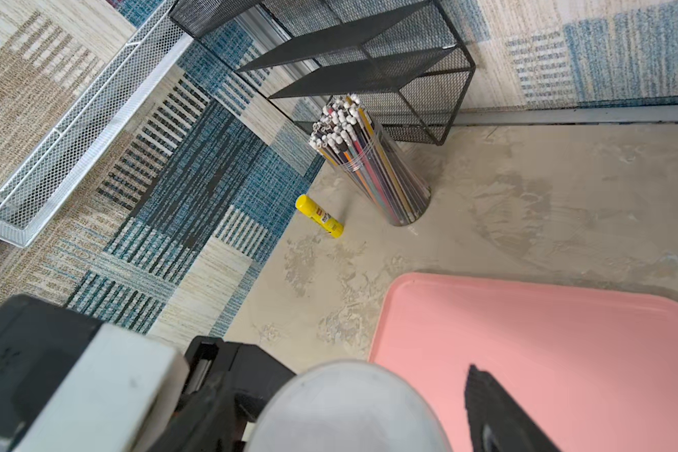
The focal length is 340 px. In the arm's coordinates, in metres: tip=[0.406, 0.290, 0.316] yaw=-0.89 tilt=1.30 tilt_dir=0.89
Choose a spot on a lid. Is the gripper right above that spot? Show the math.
Lid: pixel (344, 438)
Spot straight below the gripper: (353, 397)
Error right in the image ≈ 0.001 m
Error up in the image ≈ -0.010 m
Image right, in the arm's axes = (cos(yaw), sin(yaw)) = (cos(-0.89), sin(-0.89)) = (0.629, -0.777)
Image up, in the arm's axes = (-sin(yaw), cos(yaw)) = (0.777, 0.629)
Move = error right × image right + error up × image up = 0.001 × (0.629, -0.777) + (-0.010) × (0.777, 0.629) = (-0.007, -0.007) m
Target = tip + move = (0.406, 0.290) + (-0.007, -0.007) = (0.399, 0.283) m
Distance to move = √((-0.007)² + (-0.007)²) = 0.010 m
Lined up (within 0.02 m)? 0.010 < 0.02, so yes
